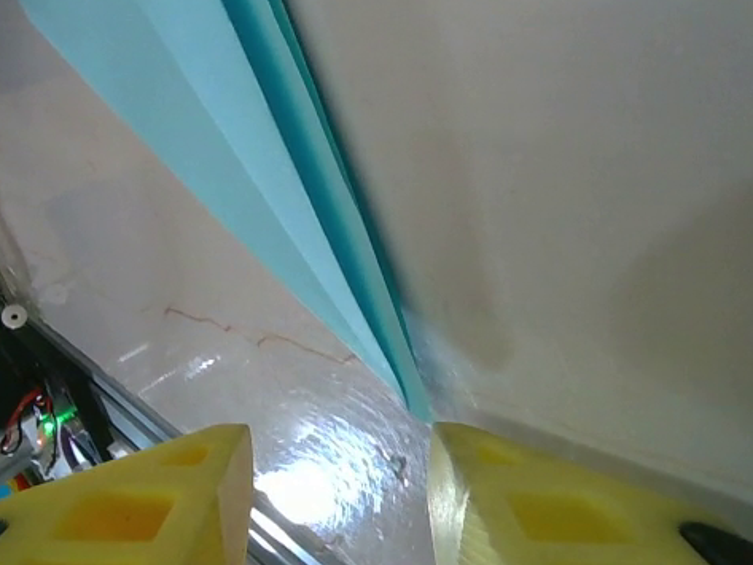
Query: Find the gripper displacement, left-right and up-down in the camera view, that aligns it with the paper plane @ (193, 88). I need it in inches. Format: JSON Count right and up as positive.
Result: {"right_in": -1.0, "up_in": 1.8}
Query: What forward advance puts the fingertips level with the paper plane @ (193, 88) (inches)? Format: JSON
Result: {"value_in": 1.6}
